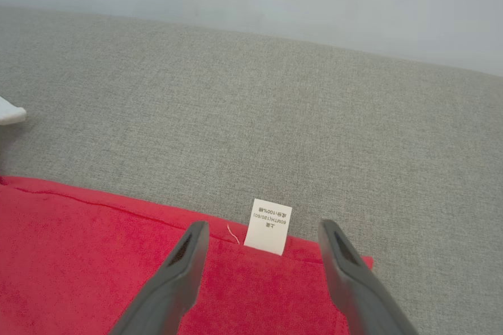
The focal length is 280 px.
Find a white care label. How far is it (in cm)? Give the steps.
Location: (269, 222)
Edge pixels: (263, 250), (274, 203)
Apparent size = sqrt((274 - 263)^2 + (250 - 203)^2) = 48 px
Actual size ≈ 3.3 cm
Depth = focal length * actual size / apparent size = 280 * 3.3 / 48 = 19.2 cm
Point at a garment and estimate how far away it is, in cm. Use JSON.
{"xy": [38, 252], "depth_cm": 16.7}
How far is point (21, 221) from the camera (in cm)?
17.3
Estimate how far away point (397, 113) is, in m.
0.246
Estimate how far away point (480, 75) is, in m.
0.305
